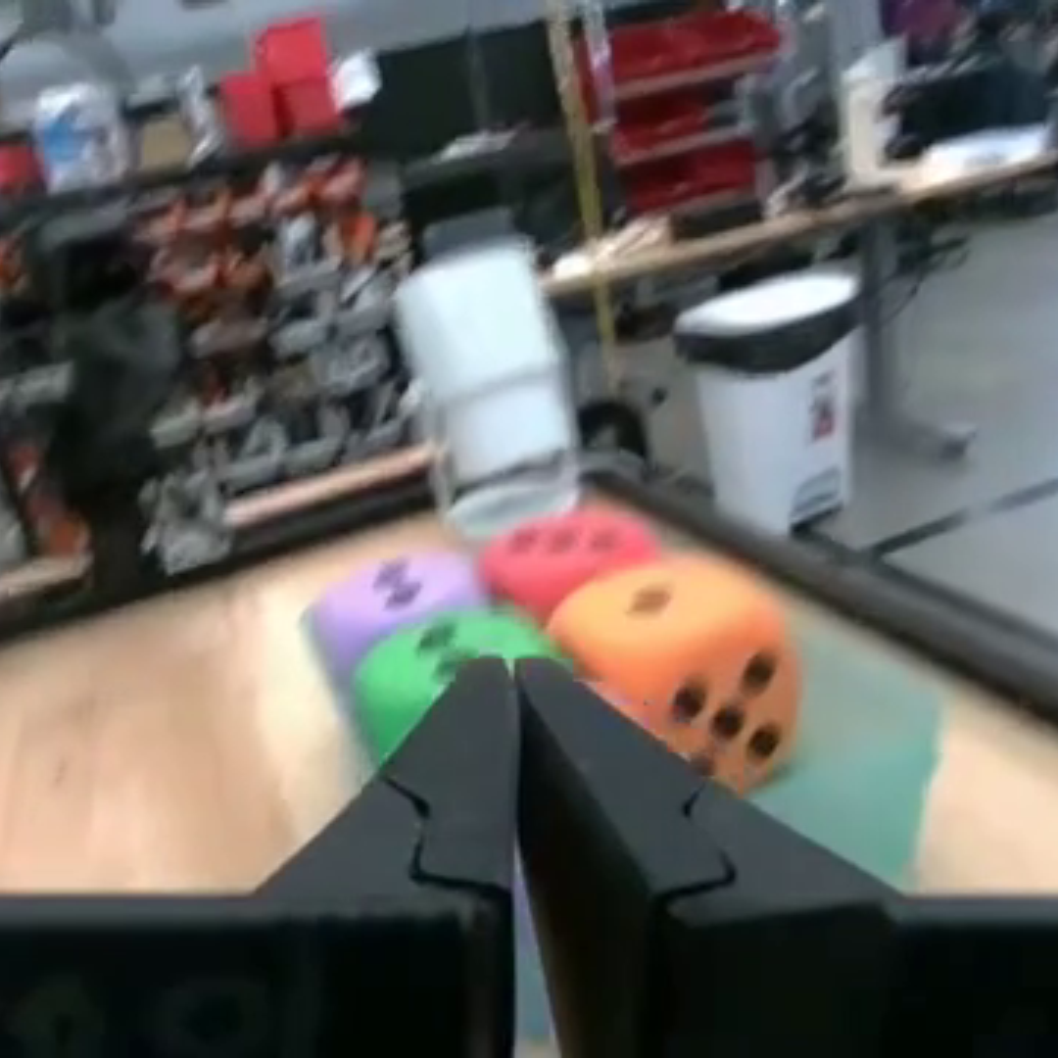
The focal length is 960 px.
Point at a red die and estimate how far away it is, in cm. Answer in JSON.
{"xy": [542, 559], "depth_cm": 44.9}
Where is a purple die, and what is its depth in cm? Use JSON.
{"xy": [424, 586], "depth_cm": 45.2}
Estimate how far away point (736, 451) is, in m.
2.309
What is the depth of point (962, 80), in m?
2.959
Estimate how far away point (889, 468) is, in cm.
258.3
